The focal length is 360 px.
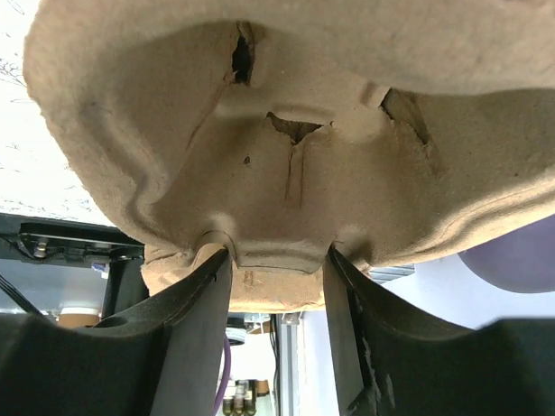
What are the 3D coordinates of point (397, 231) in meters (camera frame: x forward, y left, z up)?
(0.117, -0.040, -0.008)

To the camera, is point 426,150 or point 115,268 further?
point 115,268

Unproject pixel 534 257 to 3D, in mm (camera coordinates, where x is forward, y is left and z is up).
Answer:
(144, -107, -21)

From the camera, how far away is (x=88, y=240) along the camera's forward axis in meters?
0.301

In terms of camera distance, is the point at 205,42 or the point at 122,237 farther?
the point at 122,237

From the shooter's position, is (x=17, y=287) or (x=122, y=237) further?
(x=17, y=287)

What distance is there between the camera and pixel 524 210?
0.264ft

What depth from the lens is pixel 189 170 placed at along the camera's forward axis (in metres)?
0.110

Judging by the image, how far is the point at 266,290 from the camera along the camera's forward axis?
0.202 metres

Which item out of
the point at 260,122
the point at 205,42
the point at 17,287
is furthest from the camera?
the point at 17,287

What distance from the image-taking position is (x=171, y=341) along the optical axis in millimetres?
66

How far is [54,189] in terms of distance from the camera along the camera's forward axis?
0.222 metres

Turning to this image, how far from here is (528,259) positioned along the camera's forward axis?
146 millimetres

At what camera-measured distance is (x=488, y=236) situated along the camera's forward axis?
95mm

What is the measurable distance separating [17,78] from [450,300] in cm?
38.7

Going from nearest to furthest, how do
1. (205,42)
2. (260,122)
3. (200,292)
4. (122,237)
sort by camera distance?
(205,42)
(200,292)
(260,122)
(122,237)

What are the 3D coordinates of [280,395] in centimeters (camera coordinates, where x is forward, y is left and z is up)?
(56.0, -0.4, -29.9)

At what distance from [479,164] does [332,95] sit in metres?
0.048

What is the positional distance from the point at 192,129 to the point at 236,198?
42mm

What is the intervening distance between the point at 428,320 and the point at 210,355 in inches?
2.40

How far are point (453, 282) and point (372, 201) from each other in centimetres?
29.0

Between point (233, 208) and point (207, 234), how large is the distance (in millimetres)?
13

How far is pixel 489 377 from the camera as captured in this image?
3.6 cm
